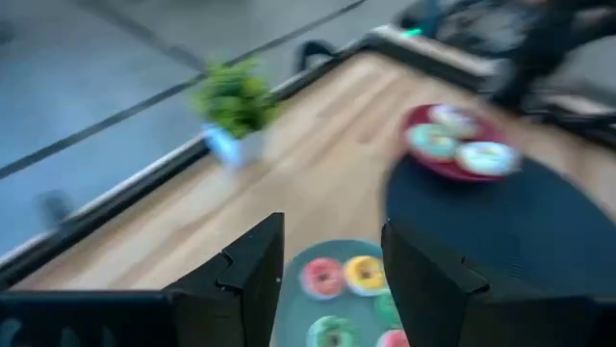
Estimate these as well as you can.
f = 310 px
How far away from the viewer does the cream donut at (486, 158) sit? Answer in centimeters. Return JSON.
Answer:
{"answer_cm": 51.0}
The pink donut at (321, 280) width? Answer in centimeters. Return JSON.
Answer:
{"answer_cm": 4.8}
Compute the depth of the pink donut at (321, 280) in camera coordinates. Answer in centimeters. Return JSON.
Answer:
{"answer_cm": 36.7}
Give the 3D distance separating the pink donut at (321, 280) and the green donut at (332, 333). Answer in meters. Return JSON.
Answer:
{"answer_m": 0.057}
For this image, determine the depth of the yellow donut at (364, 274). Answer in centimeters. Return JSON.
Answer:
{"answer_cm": 37.5}
